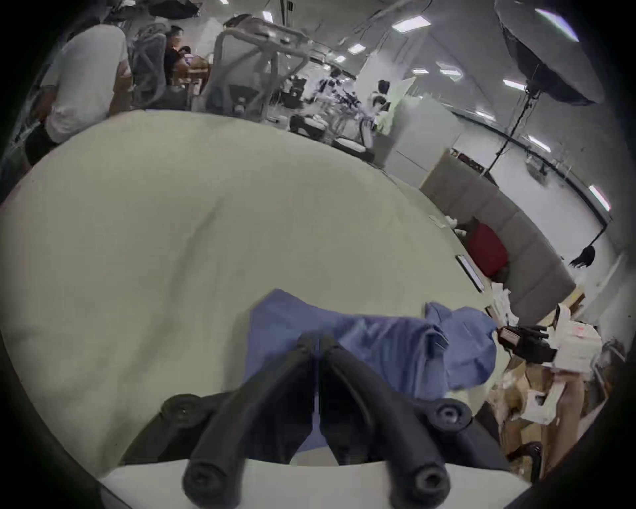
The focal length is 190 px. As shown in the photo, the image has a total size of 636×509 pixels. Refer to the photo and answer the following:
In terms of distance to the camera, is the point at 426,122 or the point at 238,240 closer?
the point at 238,240

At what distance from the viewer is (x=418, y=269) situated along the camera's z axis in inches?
14.47

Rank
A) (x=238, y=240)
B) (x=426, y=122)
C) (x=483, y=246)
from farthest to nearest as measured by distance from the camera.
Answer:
(x=426, y=122)
(x=483, y=246)
(x=238, y=240)

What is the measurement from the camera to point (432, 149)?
256.3 centimetres

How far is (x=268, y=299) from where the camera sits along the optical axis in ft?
0.597

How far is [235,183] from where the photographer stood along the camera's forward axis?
0.303 m

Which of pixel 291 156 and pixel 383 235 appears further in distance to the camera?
pixel 291 156

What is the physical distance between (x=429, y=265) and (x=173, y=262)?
48.7cm

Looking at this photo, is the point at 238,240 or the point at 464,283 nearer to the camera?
the point at 238,240

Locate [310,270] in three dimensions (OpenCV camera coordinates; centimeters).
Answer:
(-1.0, 2.0, 23.8)

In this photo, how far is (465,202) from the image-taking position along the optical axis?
82.1 centimetres

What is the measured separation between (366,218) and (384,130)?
345.5 centimetres

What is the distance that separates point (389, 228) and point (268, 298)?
1.158ft

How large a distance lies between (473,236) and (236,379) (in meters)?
0.974

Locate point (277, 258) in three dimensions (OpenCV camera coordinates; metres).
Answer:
(-0.051, 0.005, 0.227)

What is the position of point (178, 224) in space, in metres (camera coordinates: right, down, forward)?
(-0.177, -0.039, 0.193)

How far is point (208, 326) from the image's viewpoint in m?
0.139

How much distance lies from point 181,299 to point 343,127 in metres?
3.962

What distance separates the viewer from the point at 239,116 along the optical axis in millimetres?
806

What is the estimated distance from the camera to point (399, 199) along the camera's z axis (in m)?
0.682

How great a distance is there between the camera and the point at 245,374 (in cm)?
12.2

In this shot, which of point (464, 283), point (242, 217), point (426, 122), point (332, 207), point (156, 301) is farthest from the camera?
point (426, 122)

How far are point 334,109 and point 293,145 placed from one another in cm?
331.9
